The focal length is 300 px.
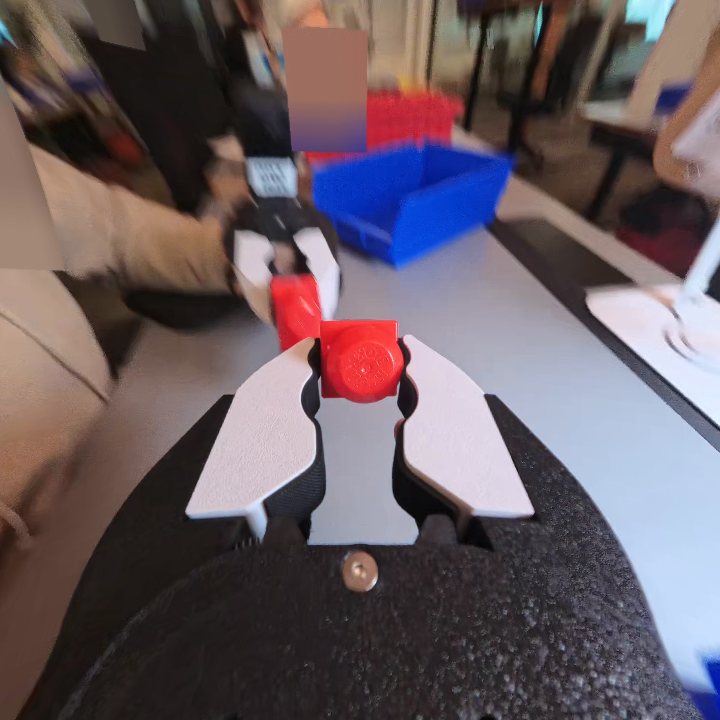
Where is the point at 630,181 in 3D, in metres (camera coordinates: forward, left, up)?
(2.786, -2.498, 1.648)

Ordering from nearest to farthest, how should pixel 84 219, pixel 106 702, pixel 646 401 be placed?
pixel 106 702 < pixel 646 401 < pixel 84 219

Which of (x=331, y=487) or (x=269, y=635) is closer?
(x=269, y=635)

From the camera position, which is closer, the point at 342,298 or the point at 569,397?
the point at 569,397

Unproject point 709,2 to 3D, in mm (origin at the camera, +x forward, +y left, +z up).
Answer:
(3066, -3545, 3633)

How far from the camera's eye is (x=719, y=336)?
34.2cm

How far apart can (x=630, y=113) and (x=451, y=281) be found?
219.8 centimetres

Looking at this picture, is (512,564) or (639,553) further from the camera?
(639,553)

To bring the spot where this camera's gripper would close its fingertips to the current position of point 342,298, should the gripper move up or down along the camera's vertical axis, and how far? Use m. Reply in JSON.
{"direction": "up", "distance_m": 0.079}

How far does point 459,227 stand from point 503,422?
524 mm

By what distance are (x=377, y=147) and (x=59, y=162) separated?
67.6cm

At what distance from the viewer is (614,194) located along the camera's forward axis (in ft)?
8.497

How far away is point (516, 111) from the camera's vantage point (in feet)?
9.140

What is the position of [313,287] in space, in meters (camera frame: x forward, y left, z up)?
(0.209, 0.032, 0.050)

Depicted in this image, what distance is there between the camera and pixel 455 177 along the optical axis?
60.3 centimetres

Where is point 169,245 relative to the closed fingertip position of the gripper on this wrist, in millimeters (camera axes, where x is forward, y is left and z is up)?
(227, 234, 133)

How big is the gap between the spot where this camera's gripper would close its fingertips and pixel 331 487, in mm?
157

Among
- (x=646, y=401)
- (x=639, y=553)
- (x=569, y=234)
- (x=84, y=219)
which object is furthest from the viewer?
(x=569, y=234)

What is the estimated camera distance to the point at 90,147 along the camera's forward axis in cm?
320.5

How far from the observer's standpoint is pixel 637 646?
0.045 m

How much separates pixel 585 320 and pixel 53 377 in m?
0.574

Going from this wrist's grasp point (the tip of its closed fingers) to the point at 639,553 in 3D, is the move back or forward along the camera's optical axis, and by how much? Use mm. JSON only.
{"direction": "forward", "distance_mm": 68}

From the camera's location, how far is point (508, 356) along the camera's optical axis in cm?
34.5

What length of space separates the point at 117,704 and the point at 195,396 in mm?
315

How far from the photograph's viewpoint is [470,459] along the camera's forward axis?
0.073 m

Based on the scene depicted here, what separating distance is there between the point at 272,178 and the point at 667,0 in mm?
6964

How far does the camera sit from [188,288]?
0.404m
